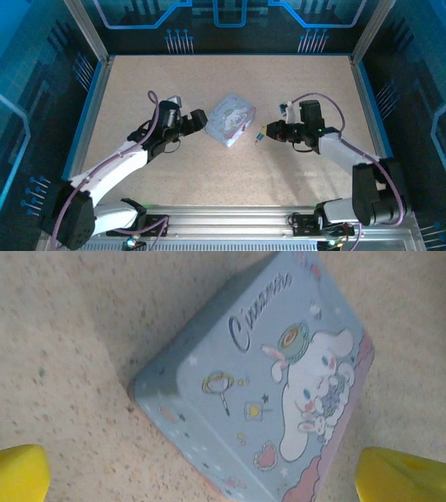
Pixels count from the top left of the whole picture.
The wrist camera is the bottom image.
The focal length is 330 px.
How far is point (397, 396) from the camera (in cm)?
43.5
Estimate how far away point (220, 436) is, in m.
0.180
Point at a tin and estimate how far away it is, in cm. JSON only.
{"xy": [264, 386], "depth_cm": 20.6}
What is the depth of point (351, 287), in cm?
43.2
